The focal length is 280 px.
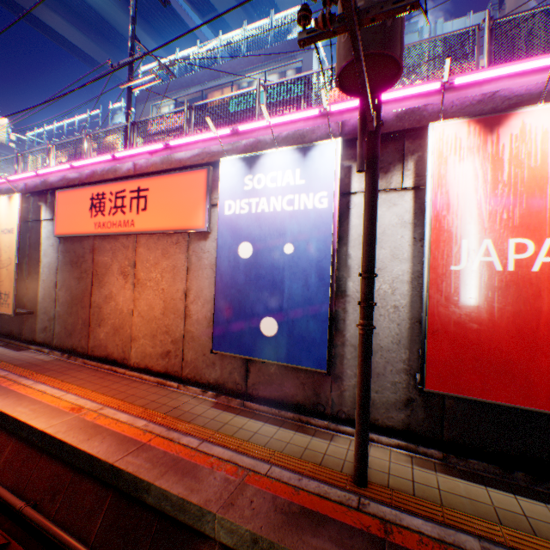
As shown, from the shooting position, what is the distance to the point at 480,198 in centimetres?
421

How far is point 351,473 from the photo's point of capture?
14.3 feet

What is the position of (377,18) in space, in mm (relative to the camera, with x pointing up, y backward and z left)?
(2221, -2381, -889)

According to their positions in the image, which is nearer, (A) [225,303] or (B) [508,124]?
(B) [508,124]

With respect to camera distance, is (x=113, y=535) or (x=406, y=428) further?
(x=406, y=428)

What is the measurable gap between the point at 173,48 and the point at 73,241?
124ft

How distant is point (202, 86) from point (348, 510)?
85.1 ft

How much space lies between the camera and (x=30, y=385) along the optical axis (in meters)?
7.10

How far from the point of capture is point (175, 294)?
7562 millimetres

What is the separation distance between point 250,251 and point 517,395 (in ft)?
16.3

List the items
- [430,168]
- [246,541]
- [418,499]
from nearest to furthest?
[246,541] → [418,499] → [430,168]

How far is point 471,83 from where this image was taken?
5141mm

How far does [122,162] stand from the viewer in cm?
912

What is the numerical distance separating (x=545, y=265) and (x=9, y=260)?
14894 mm

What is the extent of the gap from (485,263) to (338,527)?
13.6ft

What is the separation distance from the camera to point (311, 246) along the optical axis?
5305 millimetres

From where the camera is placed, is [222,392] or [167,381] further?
[167,381]

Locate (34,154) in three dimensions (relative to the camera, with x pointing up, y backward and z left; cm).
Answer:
(1589, -3619, 3161)

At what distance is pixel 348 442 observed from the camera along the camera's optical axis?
5.20m

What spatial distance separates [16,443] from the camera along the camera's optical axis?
5594 mm

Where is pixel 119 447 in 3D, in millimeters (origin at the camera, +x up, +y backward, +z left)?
(-2991, -4773, 2707)

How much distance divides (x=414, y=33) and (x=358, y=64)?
65.3 feet

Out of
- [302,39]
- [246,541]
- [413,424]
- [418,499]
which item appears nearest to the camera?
[302,39]
